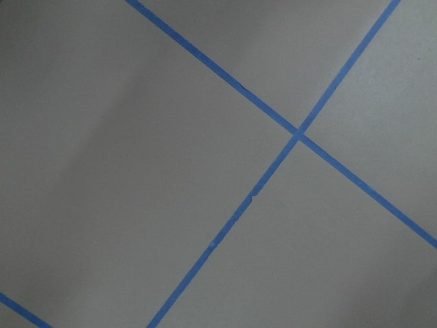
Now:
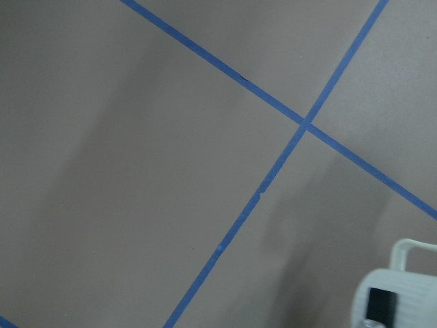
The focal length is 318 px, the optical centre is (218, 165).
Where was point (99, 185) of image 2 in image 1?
[140, 178]
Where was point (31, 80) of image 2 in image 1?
[86, 72]
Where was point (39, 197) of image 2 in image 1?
[84, 183]
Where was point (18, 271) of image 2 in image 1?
[59, 248]
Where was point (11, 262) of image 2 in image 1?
[54, 240]
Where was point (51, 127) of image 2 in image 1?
[101, 119]
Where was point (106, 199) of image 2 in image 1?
[146, 191]
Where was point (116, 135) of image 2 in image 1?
[160, 133]
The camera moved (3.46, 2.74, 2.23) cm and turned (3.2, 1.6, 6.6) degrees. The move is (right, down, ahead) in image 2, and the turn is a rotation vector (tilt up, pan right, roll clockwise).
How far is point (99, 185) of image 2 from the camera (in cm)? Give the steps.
In image 1: (140, 178)
Lens distortion: small
With the camera's turn undone = (140, 178) rotated by (-3.2, -1.6, -6.6) degrees = (133, 205)
Shift in x = 133 − 99 = 34 px
Pixels from centre = 133 − 218 = -85 px
Depth = (focal length × move right − pixels from centre × move ahead) / shift = (318 × 3.46 − (-85) × 2.23) / 34 = (1100.28 − (-189.55)) / 34 = 1289.83 / 34 = 37.9 cm
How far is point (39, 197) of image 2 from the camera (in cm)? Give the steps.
In image 1: (84, 183)
Lens distortion: small
With the camera's turn undone = (84, 183) rotated by (-3.2, -1.6, -6.6) degrees = (77, 217)
Shift in x = 77 − 39 = 38 px
Pixels from centre = 77 − 218 = -141 px
Depth = (focal length × move right − pixels from centre × move ahead) / shift = (318 × 3.46 − (-141) × 2.23) / 38 = (1100.28 − (-314.43)) / 38 = 1414.71 / 38 = 37.2 cm
